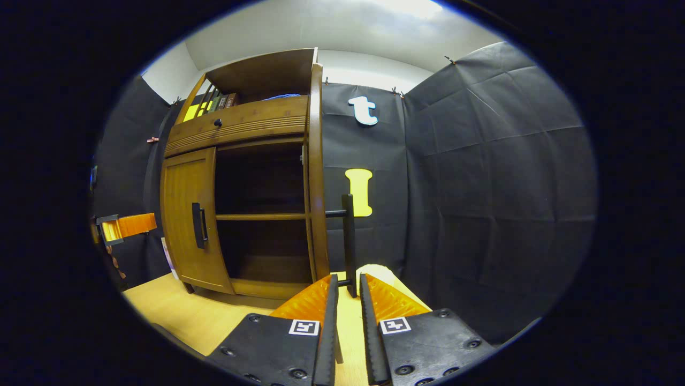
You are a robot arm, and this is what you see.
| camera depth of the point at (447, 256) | 66 centimeters. |
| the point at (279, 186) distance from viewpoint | 70 centimeters. |
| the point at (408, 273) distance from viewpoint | 91 centimeters. |
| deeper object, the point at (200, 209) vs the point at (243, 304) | The point at (243, 304). |
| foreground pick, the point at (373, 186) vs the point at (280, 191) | The point at (280, 191). |
